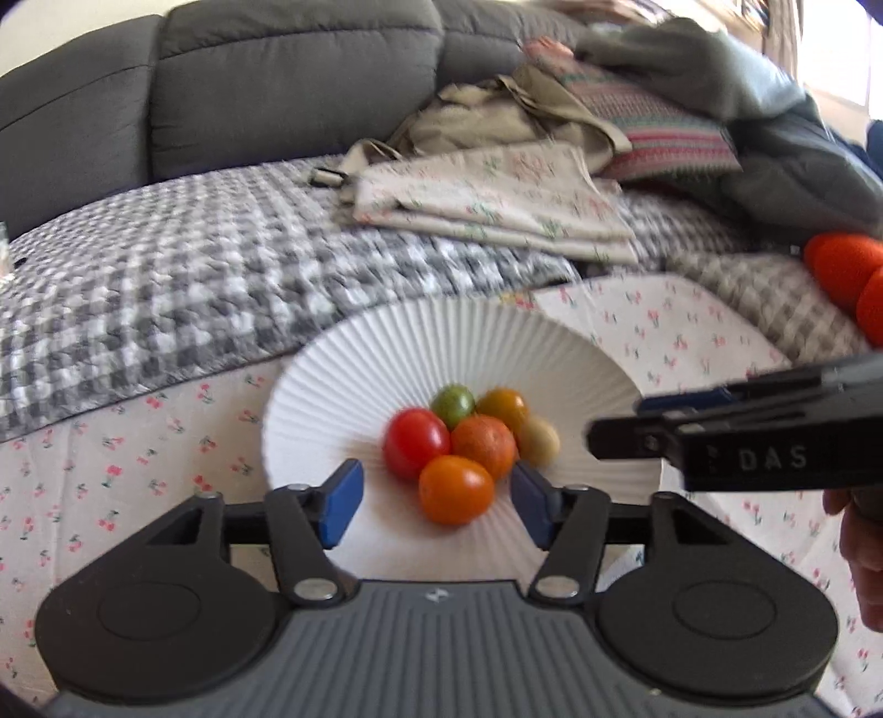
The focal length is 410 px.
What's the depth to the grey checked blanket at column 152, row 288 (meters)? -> Roughly 0.271 meters from the viewpoint.
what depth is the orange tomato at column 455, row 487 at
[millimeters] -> That's 182 millimeters.
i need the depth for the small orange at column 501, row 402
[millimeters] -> I'd estimate 235 millimeters.
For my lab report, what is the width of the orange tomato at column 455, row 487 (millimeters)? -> Maybe 36 millimeters.
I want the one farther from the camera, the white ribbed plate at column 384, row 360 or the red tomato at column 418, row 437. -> It's the white ribbed plate.
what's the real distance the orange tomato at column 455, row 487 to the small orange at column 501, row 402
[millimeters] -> Straight line: 69 millimeters.
